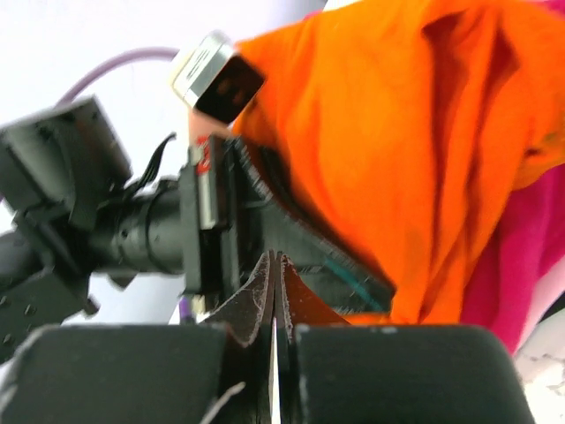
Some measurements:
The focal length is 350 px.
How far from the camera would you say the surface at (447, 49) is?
4.8 in
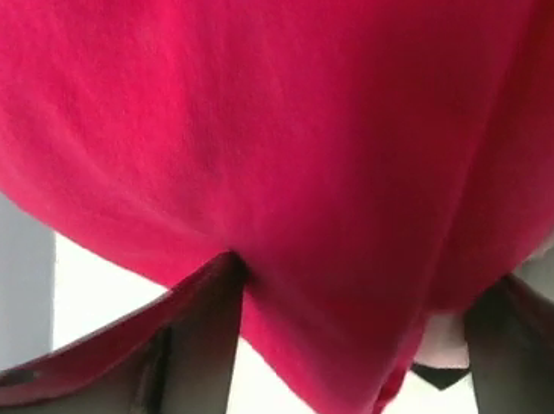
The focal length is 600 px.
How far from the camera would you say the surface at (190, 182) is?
4.7 in
